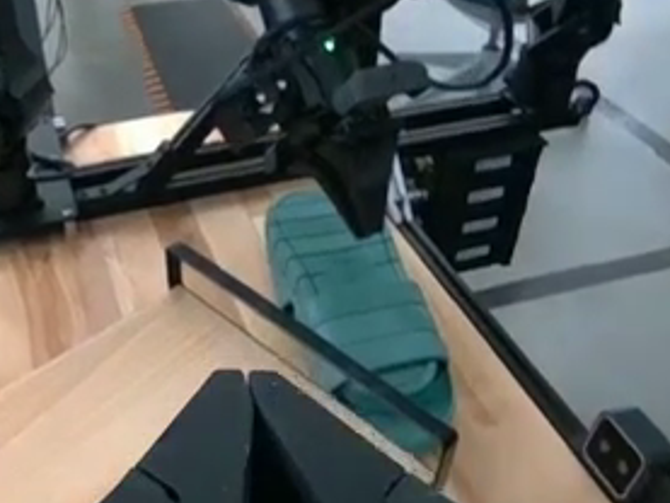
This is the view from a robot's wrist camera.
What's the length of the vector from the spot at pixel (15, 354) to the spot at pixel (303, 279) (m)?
Best guess: 0.250m.
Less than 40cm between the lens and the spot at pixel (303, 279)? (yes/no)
No.
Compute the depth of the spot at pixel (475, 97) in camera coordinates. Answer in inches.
Estimated at 38.4in.
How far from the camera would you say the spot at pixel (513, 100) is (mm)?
It's roughly 967mm from the lens.
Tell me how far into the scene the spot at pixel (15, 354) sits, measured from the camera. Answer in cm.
About 62.5cm from the camera.
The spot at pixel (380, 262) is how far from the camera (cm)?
The spot at pixel (380, 262) sits about 66.8cm away.
